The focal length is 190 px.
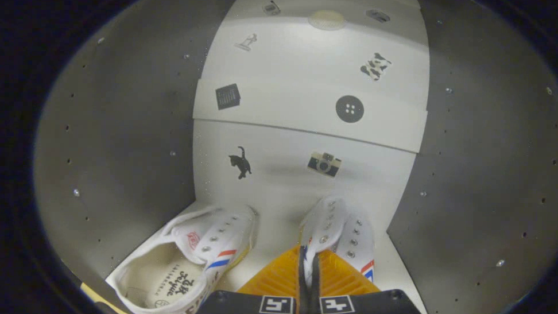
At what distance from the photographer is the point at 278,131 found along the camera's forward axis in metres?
0.256

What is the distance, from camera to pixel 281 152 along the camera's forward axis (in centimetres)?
26.1

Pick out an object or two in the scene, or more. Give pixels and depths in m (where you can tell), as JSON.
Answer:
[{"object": "button", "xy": [349, 108], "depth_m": 0.232}, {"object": "cabinet", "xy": [120, 136]}, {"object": "cat", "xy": [240, 162], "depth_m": 0.275}]

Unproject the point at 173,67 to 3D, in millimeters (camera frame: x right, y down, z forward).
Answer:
(-142, -138, 190)

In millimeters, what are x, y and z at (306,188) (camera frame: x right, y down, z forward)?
(40, 52, 265)

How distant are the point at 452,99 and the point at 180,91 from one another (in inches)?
13.81

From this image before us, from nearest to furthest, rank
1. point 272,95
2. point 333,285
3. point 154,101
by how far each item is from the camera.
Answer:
point 333,285 < point 154,101 < point 272,95

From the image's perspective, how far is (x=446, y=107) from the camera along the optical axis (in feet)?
0.511

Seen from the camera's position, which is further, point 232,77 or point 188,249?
point 232,77

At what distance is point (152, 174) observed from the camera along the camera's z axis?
201 mm

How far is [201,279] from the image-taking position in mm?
101

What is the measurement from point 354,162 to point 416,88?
6.51 inches

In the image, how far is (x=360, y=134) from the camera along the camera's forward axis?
23.6 cm

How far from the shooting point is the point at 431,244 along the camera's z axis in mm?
135

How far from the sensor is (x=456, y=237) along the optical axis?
101mm

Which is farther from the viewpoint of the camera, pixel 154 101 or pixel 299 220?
pixel 299 220

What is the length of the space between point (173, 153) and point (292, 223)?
0.218 meters

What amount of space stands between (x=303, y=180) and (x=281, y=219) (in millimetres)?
83
